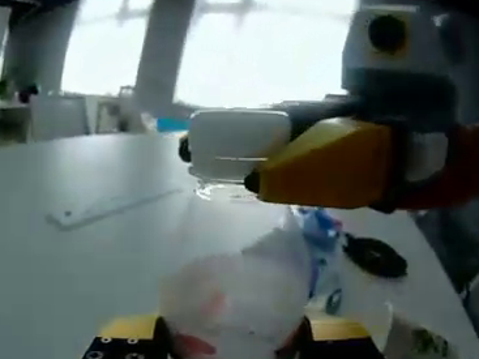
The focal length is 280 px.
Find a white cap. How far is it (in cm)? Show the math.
Location: (230, 140)
Edge pixels: (189, 145), (285, 145)
Size in pixels = 285 − 189 = 96 px
Real size ≈ 2.9 cm
Distance from the camera = focal length × real size / size in pixels = 280 × 2.9 / 96 = 8.5 cm
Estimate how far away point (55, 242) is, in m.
0.29
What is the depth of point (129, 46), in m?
2.93
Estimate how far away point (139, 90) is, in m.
3.01
